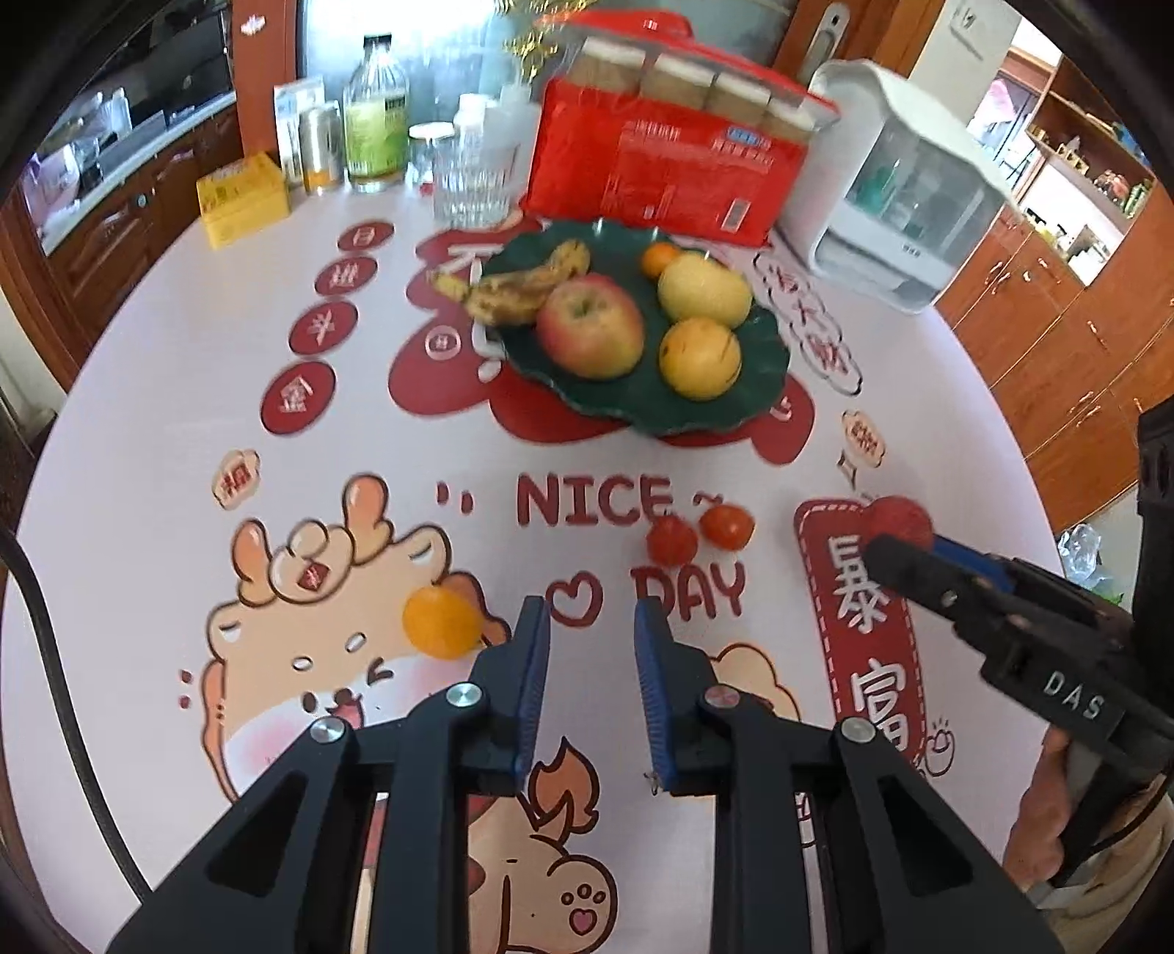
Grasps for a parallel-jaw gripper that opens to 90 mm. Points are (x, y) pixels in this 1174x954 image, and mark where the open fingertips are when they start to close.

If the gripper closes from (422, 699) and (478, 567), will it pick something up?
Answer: Yes

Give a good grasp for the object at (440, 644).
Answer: [[393, 656], [493, 602]]

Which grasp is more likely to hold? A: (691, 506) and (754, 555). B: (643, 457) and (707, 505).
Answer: A

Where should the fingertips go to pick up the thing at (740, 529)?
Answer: [[709, 559], [735, 503]]

